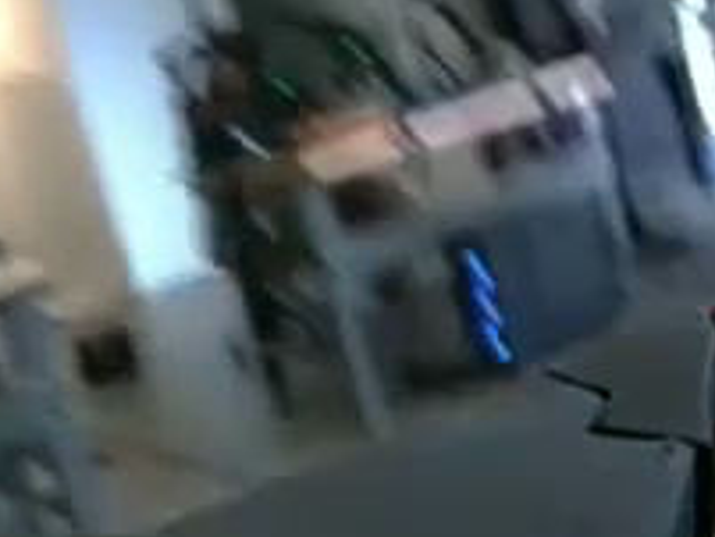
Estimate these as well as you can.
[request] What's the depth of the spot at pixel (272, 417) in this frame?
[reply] Estimated at 4.03 meters.
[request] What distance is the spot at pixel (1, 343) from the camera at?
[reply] Somewhere near 3.07 meters.
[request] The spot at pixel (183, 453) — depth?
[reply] About 3.98 meters.
